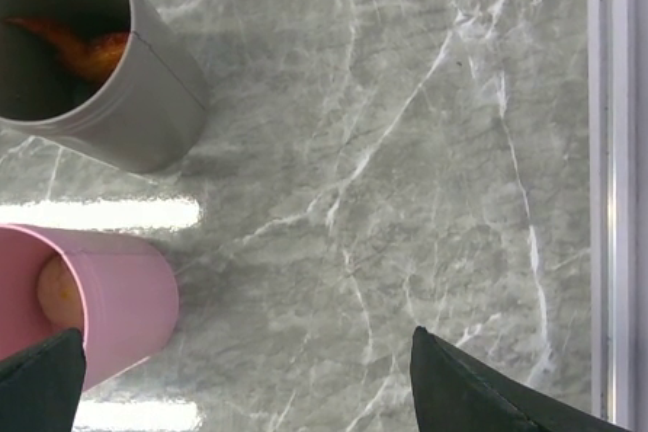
State the lateral offset of the grey cup at <153, 108> with respect to the gripper tips. I need it in cm. Left 6.1 centimeters
how far is the grey cup at <153, 108> in front of gripper along the direction its pointing
I need it in cm. About 20.3 centimeters
